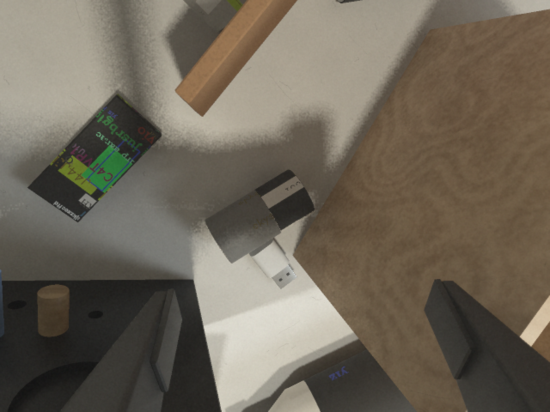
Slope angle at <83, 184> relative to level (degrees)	0
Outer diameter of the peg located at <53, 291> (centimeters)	1
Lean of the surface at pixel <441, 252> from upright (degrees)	0
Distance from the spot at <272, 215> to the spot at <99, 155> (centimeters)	8
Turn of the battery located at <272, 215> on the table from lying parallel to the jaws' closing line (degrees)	26
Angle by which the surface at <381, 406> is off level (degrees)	40
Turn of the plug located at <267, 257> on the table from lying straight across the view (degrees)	57
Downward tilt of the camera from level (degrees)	64
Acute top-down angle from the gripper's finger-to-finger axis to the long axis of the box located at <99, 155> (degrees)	42
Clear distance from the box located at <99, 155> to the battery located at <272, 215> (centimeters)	4
